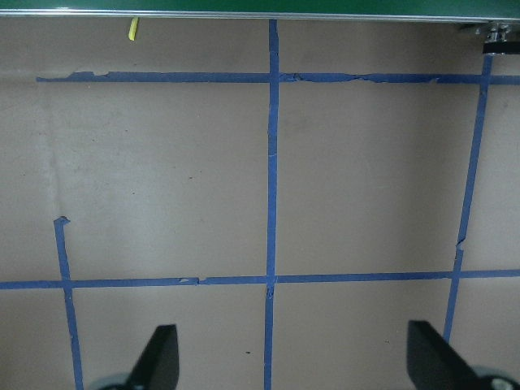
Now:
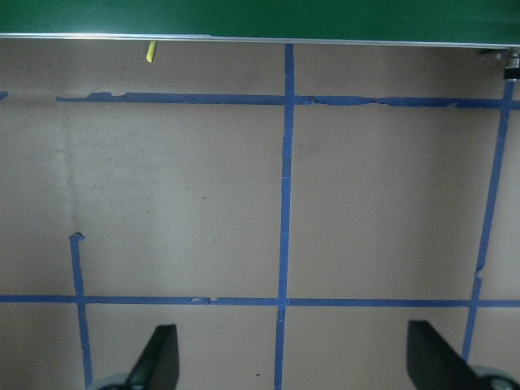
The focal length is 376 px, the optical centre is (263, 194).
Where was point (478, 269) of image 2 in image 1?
[459, 241]
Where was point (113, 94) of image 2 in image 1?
[95, 74]
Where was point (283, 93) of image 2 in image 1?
[267, 71]
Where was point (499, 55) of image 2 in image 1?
[478, 30]
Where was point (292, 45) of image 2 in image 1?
[275, 21]
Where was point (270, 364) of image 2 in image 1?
[260, 342]
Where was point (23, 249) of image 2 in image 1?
[6, 235]
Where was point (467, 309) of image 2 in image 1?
[450, 280]
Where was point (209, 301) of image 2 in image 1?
[197, 281]
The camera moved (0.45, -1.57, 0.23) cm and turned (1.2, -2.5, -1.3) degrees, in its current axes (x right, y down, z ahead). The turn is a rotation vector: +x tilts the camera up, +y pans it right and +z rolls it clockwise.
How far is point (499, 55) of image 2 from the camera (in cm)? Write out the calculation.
In image 1: (478, 30)
Lens distortion: small
With the camera's turn undone = (478, 30) rotated by (-1.2, 2.5, 1.3) degrees = (502, 40)
Disparity in y = 40 - 55 = -15 px
Pixels from centre = 40 - 194 = -154 px
Depth = (focal length * move down - pixels from centre * move ahead) / disparity = (376 * (-1.57) - (-154) * 0.23) / (-15) = (-590.32 - (-35.42)) / (-15) = -554.9 / (-15) = 37.0 cm
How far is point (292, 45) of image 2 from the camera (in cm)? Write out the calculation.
In image 1: (275, 21)
Lens distortion: small
With the camera's turn undone = (275, 21) rotated by (-1.2, 2.5, 1.3) degrees = (295, 31)
Disparity in y = 31 - 45 = -14 px
Pixels from centre = 31 - 194 = -163 px
Depth = (focal length * move down - pixels from centre * move ahead) / disparity = (376 * (-1.57) - (-163) * 0.23) / (-14) = (-590.32 - (-37.49)) / (-14) = -552.83 / (-14) = 39.5 cm
